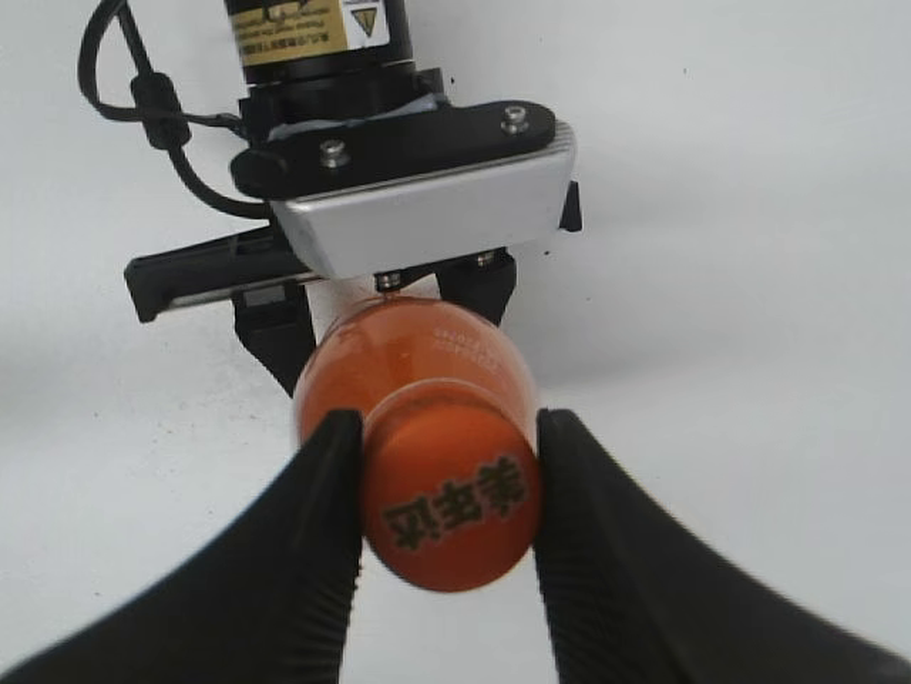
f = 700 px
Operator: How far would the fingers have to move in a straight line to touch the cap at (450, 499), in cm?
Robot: 2.0
